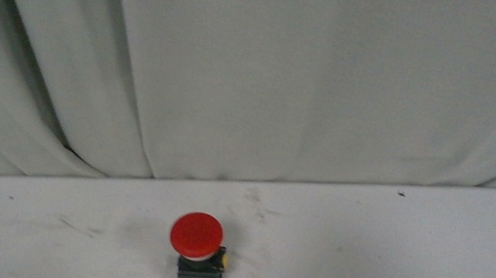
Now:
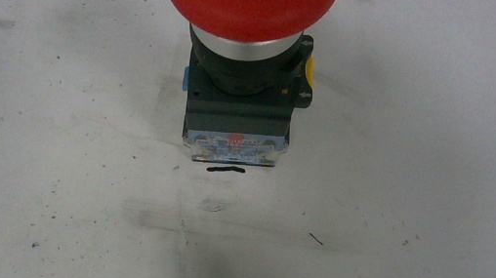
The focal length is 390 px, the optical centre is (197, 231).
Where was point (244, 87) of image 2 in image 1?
[198, 266]
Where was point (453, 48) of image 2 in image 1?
[301, 244]
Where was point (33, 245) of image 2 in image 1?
out of view
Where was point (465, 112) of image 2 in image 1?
[305, 273]
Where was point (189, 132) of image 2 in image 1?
out of view
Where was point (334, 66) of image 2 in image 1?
[247, 252]
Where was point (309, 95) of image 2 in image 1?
[223, 269]
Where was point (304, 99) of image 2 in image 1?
[221, 270]
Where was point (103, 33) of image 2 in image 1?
[143, 236]
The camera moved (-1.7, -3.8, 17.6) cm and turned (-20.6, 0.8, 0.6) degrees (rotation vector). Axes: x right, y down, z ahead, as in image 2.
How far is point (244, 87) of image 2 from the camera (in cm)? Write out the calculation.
Match in image 1: (198, 266)
Lens distortion: small
Without the rotation = (198, 266) rotated by (20.6, -0.8, -0.6) degrees = (192, 123)
Disparity in x = 192 - 244 = -52 px
Pixels from centre = 192 - 197 = -5 px
Depth = (focal length · move right - pixels from centre · move ahead) / disparity = (390 · (-1.7) - (-5) · 17.6) / (-52) = (-663 - (-88)) / (-52) = -575 / (-52) = 11.1 cm
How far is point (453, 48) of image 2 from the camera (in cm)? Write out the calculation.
Match in image 1: (301, 244)
Lens distortion: small
Without the rotation = (301, 244) rotated by (20.6, -0.8, -0.6) degrees = (300, 98)
Disparity in x = 300 - 453 = -153 px
Pixels from centre = 300 - 197 = 103 px
Depth = (focal length · move right - pixels from centre · move ahead) / disparity = (390 · (-1.7) - 103 · 17.6) / (-153) = (-663 - 1812.8) / (-153) = -2475.8 / (-153) = 16.2 cm
